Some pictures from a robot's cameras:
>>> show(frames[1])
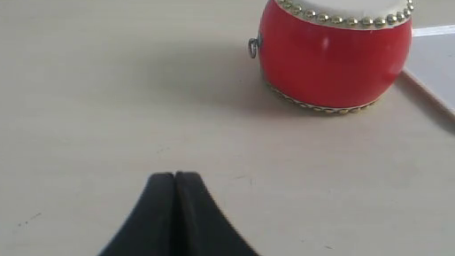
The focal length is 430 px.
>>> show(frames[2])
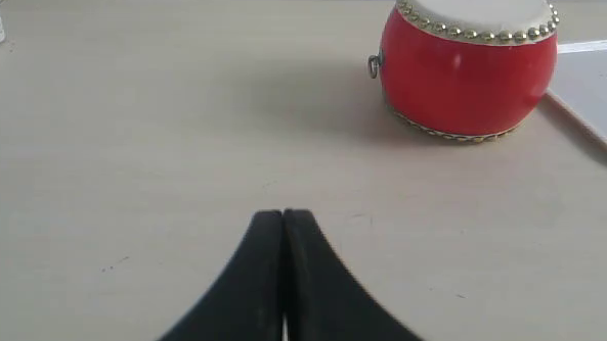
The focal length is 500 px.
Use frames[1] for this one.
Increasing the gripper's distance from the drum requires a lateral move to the left.
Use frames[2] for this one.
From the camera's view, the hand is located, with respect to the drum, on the left.
